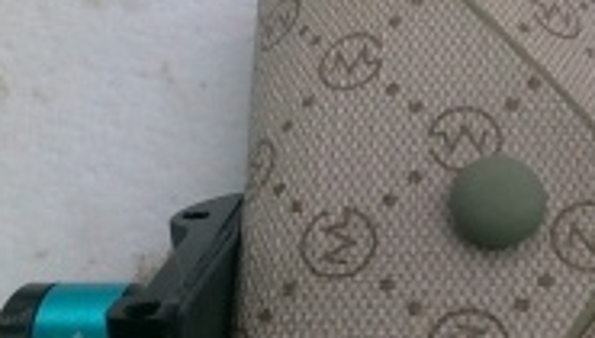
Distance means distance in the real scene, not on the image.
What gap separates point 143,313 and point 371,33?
4.5cm

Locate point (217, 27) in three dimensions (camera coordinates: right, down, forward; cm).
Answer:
(-1.5, -2.7, 14.2)

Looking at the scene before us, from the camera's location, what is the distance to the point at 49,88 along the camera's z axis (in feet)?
0.45

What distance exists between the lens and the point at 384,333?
7.2 centimetres

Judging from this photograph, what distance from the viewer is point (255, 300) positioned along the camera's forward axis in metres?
0.08

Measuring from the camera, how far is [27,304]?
0.08 metres

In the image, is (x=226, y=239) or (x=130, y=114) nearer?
(x=226, y=239)

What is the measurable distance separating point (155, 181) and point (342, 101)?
0.158 ft

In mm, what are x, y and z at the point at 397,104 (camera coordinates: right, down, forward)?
(12, -8, 85)

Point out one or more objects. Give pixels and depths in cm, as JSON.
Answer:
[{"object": "beige patterned key pouch", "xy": [432, 94], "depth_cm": 8.4}]

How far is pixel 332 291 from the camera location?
7.6cm

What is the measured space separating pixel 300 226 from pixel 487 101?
2.7 cm

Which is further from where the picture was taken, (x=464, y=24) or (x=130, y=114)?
(x=130, y=114)

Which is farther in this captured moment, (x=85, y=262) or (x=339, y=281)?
(x=85, y=262)

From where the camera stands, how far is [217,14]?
0.14m

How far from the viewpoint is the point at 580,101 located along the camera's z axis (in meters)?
0.09

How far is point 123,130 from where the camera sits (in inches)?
5.12
